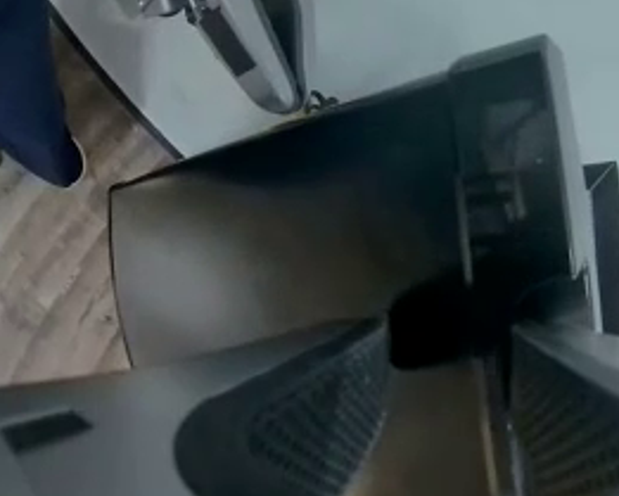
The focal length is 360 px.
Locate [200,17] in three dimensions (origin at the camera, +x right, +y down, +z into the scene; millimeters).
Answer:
(-73, -127, 190)

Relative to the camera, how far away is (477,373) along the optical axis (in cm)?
11.1

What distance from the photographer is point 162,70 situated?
32.87 inches

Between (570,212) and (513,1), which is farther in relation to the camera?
(513,1)

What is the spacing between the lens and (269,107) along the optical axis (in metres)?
0.22

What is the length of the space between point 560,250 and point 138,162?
1258 mm

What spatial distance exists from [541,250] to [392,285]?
0.05 metres

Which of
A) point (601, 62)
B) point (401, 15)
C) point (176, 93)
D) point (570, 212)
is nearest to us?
point (570, 212)

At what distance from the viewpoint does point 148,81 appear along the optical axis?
3.009 feet

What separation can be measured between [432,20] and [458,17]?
0.04 meters

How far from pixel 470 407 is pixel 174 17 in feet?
2.69

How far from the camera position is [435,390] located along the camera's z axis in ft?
0.40

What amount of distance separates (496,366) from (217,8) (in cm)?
22.0

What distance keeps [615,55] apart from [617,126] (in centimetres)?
13.1

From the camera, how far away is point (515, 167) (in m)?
0.09

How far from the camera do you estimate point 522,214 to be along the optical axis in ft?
0.30

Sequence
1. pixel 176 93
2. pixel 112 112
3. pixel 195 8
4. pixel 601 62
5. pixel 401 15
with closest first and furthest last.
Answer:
pixel 195 8, pixel 601 62, pixel 401 15, pixel 176 93, pixel 112 112

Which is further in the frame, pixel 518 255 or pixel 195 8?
pixel 195 8

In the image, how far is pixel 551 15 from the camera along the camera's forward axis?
0.990 feet

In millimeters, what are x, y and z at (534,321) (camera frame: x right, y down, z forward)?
(66, 26, 97)

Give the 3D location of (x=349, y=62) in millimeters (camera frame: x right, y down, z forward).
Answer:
(52, -298, 538)

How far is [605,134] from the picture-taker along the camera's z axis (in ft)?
1.31

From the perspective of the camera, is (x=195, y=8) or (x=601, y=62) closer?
(x=195, y=8)
